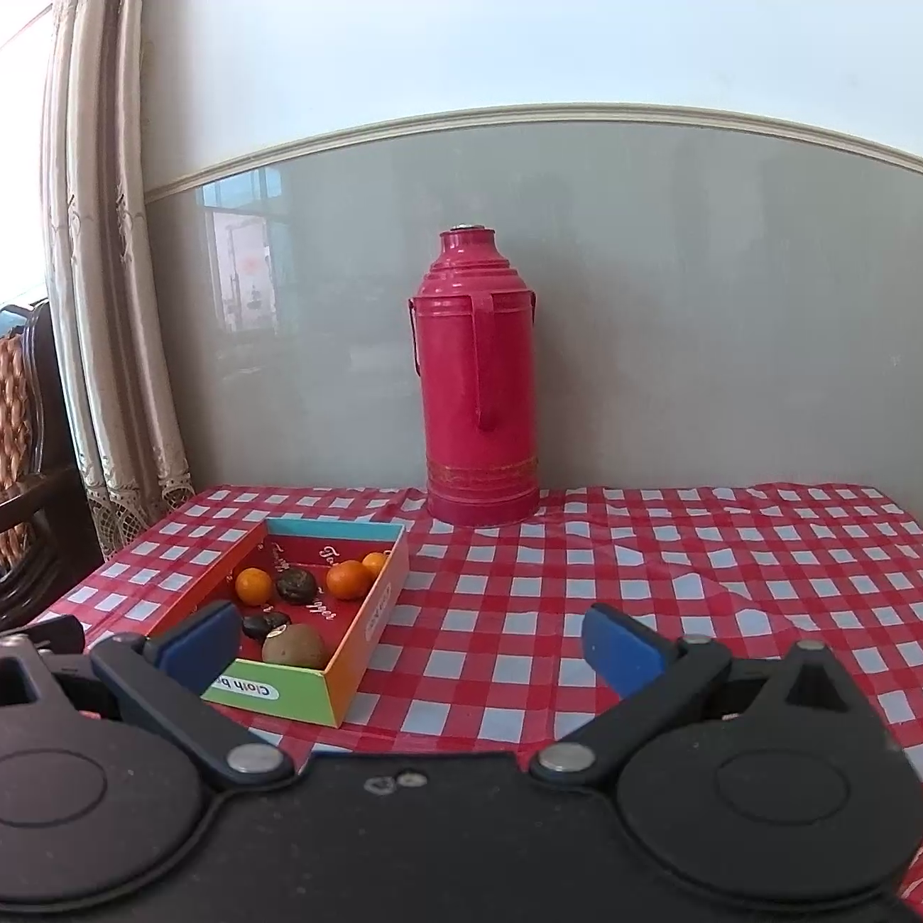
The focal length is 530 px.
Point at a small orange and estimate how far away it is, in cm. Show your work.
Pixel: (348, 581)
Opposite edges: (327, 591), (368, 570)
Apparent span = √((368 - 327)² + (591 - 570)²) = 46 px
Actual span ≈ 4.5 cm
Distance = focal length · actual span / apparent span = 530 · 4.5 / 46 = 51.8 cm
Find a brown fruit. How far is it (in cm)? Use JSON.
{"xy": [293, 645], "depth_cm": 39.2}
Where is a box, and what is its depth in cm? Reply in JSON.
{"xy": [317, 696], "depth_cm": 34.5}
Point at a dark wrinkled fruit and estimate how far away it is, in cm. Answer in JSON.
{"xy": [297, 584], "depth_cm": 51.0}
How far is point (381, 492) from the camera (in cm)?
78.6
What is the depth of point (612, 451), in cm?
72.5
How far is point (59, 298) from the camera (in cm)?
69.9
